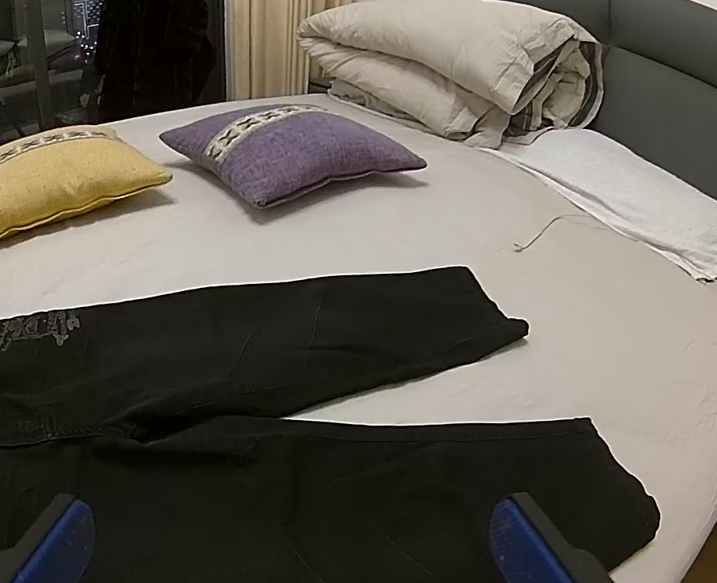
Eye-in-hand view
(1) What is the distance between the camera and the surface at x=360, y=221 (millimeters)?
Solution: About 932 millimeters.
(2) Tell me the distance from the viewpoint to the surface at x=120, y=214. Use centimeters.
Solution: About 86.2 centimeters.
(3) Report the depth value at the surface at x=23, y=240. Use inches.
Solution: About 29.5 inches.
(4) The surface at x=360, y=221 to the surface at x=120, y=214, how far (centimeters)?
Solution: About 46.7 centimeters.
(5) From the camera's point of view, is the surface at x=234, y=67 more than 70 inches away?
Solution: Yes.
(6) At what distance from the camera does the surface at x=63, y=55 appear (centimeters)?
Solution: About 232.6 centimeters.
